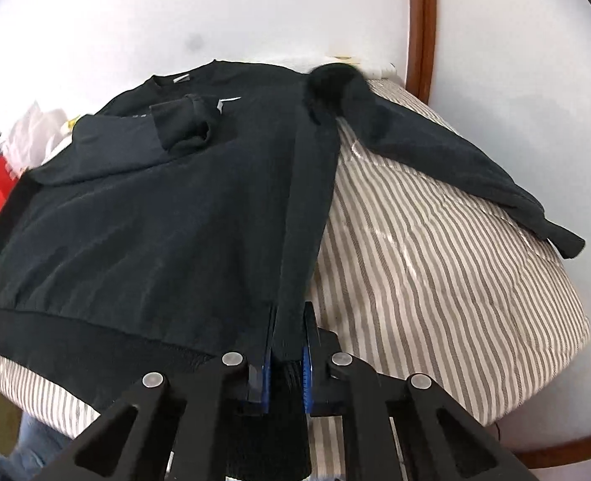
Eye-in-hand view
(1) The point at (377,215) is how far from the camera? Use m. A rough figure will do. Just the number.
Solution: 0.20
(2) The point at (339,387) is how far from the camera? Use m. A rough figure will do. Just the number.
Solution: 0.07
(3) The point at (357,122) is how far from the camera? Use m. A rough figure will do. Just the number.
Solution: 0.25
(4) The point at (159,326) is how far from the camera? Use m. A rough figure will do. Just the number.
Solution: 0.13
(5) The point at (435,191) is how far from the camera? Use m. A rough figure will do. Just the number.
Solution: 0.21
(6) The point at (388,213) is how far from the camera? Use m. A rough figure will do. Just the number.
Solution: 0.20
